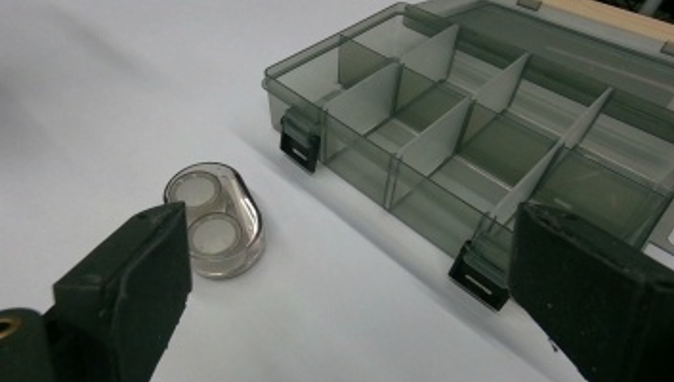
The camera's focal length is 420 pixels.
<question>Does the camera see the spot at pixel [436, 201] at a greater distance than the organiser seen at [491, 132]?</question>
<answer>no</answer>
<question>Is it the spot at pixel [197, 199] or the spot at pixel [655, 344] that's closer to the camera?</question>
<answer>the spot at pixel [655, 344]</answer>
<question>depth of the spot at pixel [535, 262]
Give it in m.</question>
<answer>0.086 meters</answer>
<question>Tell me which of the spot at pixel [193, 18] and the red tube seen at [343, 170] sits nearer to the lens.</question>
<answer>There isn't a red tube in this view.</answer>
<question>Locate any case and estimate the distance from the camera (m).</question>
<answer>[214, 220], 0.195 meters</answer>
